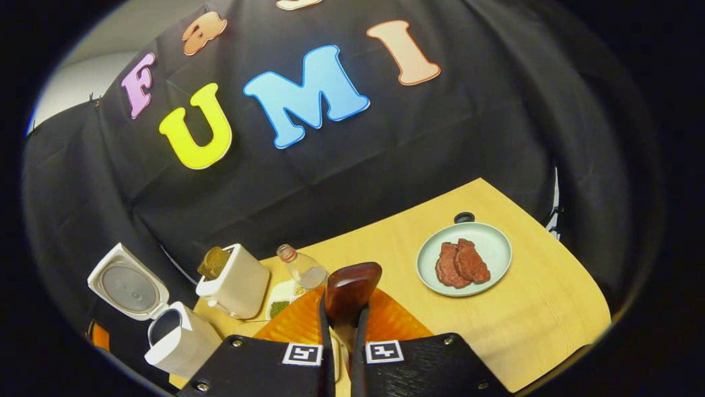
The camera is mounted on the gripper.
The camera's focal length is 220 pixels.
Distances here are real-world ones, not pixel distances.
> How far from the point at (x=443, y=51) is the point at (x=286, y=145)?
They're about 0.651 meters apart.
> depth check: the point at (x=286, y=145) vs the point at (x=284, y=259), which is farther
The point at (x=286, y=145) is deeper.
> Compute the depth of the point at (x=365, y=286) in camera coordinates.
The depth is 0.099 meters.
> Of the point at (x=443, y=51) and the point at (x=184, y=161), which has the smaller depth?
The point at (x=443, y=51) is nearer the lens.
